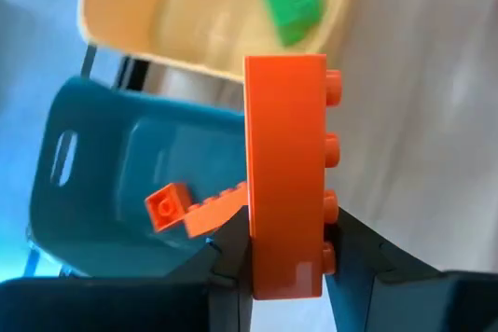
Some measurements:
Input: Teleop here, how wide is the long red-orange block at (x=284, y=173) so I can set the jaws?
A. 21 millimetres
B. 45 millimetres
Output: A
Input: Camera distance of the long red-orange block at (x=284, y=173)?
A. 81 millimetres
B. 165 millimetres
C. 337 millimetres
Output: A
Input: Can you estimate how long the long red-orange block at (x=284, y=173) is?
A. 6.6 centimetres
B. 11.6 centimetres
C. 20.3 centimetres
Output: A
